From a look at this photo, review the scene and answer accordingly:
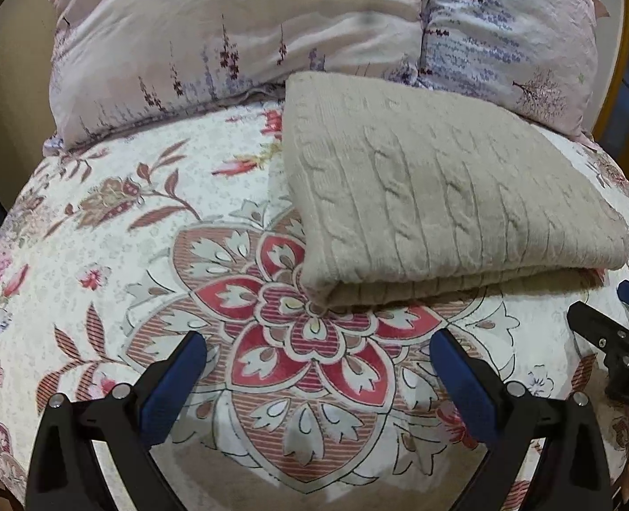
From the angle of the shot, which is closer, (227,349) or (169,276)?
(227,349)

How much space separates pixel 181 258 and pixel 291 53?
236 millimetres

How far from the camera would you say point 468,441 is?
3.25 inches

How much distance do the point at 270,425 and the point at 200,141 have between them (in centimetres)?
24.0

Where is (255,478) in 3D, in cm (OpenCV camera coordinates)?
(-2.3, 8.7, 7.8)

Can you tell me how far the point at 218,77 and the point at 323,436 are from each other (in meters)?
0.318

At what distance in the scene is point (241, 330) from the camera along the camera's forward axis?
11.7cm

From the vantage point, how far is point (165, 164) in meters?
0.206

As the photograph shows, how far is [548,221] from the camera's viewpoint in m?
0.096

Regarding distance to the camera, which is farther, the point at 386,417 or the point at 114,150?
the point at 114,150

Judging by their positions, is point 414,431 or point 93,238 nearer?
point 414,431

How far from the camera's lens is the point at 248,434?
3.54 inches

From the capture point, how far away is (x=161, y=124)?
0.262 metres

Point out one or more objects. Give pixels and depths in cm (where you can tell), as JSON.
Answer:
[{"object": "beige cable-knit sweater", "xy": [444, 191]}, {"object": "floral bedspread", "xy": [153, 244], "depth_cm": 15.0}]

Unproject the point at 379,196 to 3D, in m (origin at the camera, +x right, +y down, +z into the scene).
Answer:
(0.027, -0.024, 0.108)

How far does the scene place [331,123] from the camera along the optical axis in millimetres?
134

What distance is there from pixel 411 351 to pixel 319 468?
0.064 meters

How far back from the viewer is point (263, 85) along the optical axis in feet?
0.868
